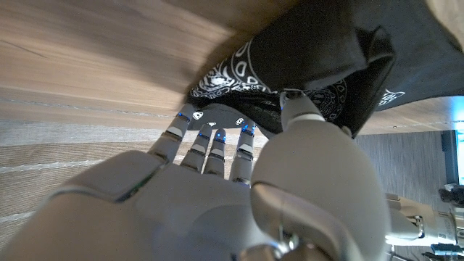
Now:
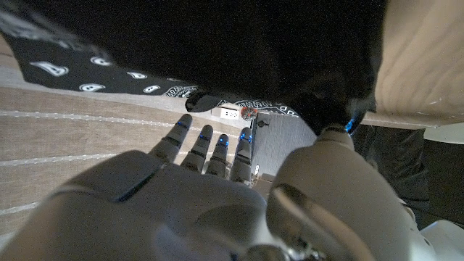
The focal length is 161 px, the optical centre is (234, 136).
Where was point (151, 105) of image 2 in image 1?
[233, 142]
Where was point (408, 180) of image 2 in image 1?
out of view
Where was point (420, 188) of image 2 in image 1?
out of view
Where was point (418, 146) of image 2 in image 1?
out of view
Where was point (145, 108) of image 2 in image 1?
[228, 145]
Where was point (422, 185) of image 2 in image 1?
out of view
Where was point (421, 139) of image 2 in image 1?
out of view
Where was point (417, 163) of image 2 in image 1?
out of view
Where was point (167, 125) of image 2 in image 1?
hidden
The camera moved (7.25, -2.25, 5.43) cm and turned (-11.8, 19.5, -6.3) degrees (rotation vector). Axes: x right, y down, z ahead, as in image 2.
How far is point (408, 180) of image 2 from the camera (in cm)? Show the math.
Match in image 1: out of view, so can't triangulate
Estimated depth ≈ 82.6 cm
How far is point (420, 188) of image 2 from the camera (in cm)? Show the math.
Match in image 1: out of view, so can't triangulate
Estimated depth ≈ 80.3 cm
